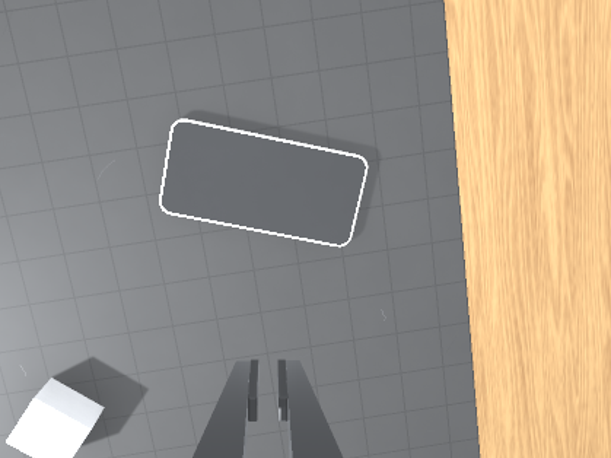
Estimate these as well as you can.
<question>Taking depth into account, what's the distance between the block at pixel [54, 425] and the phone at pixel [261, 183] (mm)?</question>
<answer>About 243 mm</answer>
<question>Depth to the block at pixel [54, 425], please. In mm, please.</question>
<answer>About 358 mm</answer>
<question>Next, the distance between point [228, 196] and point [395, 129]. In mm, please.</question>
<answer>About 137 mm</answer>
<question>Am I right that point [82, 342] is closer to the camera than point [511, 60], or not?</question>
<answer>Yes</answer>
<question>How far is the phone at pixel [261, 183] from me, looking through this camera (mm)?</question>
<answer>About 359 mm</answer>
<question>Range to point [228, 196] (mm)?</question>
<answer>About 359 mm</answer>
